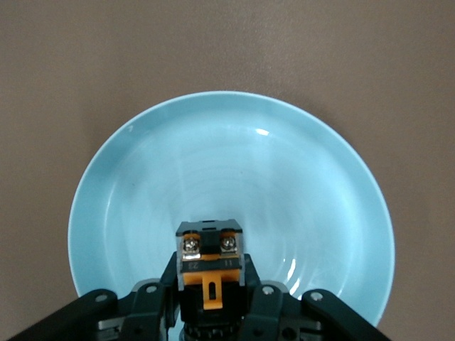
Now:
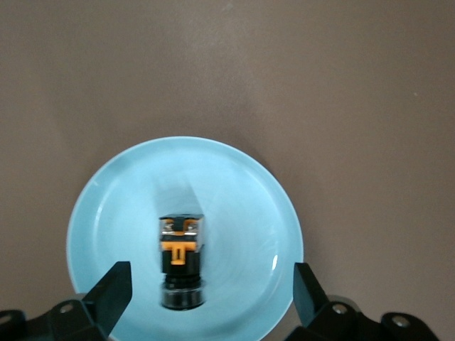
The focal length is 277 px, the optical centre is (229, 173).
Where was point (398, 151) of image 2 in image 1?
out of view
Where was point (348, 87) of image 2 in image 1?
out of view
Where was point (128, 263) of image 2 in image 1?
on the gripper
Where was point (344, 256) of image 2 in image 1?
[431, 311]
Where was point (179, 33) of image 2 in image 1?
out of view
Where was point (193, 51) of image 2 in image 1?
out of view
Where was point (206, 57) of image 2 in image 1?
out of view
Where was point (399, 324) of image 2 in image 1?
on the gripper
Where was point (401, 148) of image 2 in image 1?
out of view
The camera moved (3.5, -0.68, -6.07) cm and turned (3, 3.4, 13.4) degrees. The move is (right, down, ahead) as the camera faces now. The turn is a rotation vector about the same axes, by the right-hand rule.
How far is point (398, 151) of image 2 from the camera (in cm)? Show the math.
In image 1: out of view, so can't triangulate
Estimated depth ≈ 22.7 cm
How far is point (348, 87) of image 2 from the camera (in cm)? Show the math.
In image 1: out of view, so can't triangulate
Estimated depth ≈ 22.2 cm
